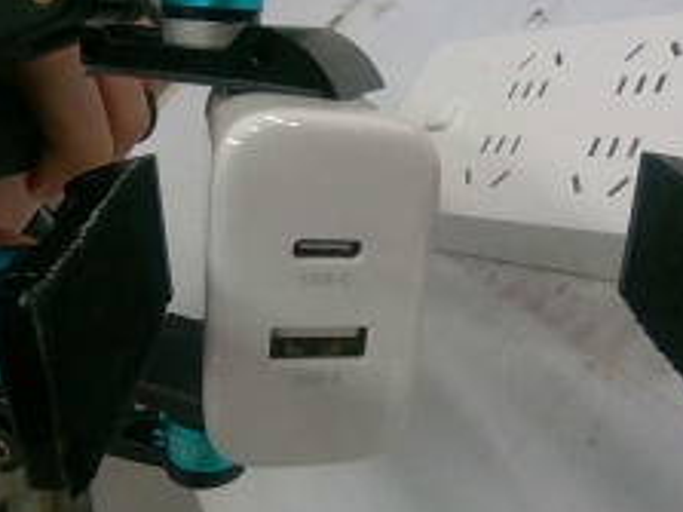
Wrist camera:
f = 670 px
(1) Determine whether pixel [53, 265] is positioned farther from the camera than pixel [656, 320].
1) Yes
2) No
Solution: 2) No
(2) Determine whether pixel [283, 157] is positioned farther from the camera than pixel [574, 320].
1) No
2) Yes
Solution: 1) No
(3) Determine whether pixel [185, 102] is positioned farther from the camera than pixel [614, 430].
1) No
2) Yes
Solution: 2) Yes
(4) Estimate the distance that separates pixel [185, 102] and pixel [283, 157].
1) 1029 mm
2) 486 mm
Solution: 2) 486 mm
(5) What's the depth of pixel [139, 397] in this frame?
1) 338 mm
2) 100 mm
3) 184 mm
4) 54 mm
Solution: 2) 100 mm
